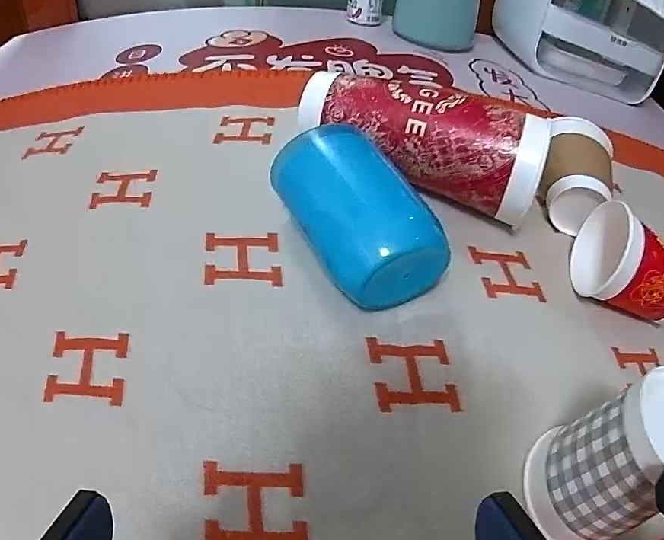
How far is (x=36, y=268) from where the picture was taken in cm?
26.2

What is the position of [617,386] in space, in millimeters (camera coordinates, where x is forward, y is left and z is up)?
(256, -186, -64)

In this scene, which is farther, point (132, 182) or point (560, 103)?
point (560, 103)

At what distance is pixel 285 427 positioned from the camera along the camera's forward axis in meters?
0.213

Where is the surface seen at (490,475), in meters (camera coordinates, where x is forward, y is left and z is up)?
(0.208, -0.081, -0.098)

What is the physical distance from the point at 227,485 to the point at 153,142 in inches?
11.23

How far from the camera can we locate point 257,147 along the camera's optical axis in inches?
14.34

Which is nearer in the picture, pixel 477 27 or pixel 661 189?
pixel 661 189

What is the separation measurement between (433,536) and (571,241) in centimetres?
25.9

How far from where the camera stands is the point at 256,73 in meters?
0.460

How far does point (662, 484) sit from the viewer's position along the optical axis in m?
0.124

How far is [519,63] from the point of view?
620 mm

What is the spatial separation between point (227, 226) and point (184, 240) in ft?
0.096

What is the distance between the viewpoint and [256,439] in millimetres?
207

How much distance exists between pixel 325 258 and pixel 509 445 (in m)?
0.139

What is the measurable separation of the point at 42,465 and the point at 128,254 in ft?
0.463

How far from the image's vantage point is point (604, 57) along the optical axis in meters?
0.547

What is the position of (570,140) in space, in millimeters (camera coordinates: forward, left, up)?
(339, -194, 114)

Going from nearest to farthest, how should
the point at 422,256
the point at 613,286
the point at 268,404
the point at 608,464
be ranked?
1. the point at 608,464
2. the point at 268,404
3. the point at 422,256
4. the point at 613,286

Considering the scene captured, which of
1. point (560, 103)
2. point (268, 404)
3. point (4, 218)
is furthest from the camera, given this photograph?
point (560, 103)

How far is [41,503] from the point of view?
16.8cm

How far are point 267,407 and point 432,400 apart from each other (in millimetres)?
86
